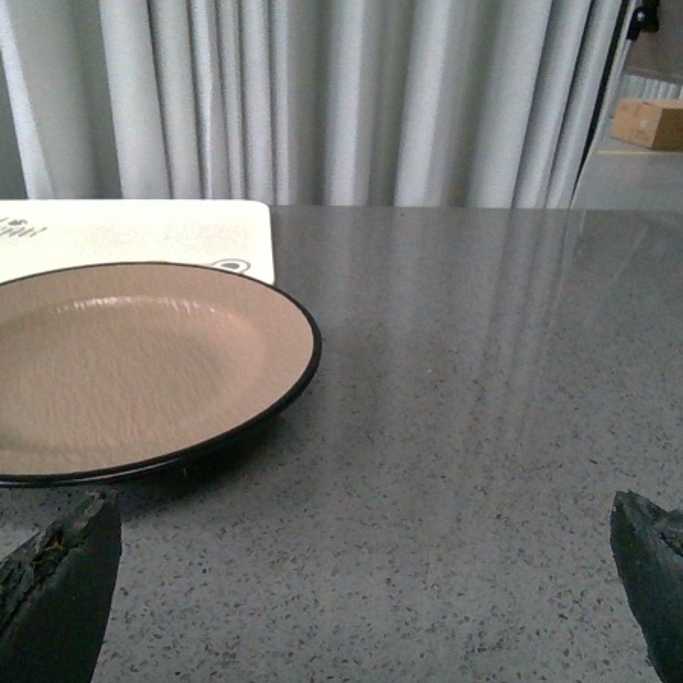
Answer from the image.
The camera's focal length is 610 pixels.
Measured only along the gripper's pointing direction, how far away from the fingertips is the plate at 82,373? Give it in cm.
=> 21
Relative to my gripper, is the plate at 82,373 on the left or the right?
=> left
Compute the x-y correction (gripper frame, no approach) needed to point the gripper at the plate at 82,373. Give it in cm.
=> 13 to the left and 10 down
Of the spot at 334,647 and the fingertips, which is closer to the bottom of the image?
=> the spot at 334,647
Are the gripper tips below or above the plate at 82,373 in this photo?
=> below
